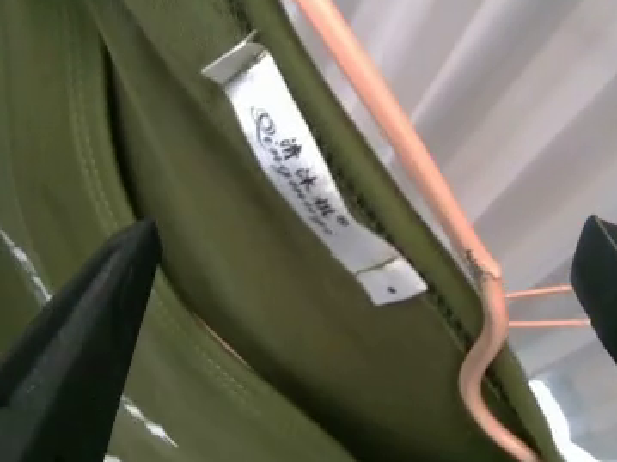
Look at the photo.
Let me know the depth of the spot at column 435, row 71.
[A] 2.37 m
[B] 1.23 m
[B] 1.23 m
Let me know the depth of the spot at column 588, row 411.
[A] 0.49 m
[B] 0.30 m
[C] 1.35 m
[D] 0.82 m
[C] 1.35 m
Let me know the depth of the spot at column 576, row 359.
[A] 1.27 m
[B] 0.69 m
[A] 1.27 m
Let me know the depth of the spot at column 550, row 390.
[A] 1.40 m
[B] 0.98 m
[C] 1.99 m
[A] 1.40 m
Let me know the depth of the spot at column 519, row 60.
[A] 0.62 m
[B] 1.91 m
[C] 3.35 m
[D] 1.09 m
[D] 1.09 m
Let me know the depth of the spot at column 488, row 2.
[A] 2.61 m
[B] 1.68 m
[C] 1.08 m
[C] 1.08 m
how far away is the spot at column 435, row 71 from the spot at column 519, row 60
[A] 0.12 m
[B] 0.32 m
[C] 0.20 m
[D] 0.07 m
[C] 0.20 m
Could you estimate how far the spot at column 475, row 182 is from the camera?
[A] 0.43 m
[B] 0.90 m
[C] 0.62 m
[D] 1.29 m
[D] 1.29 m
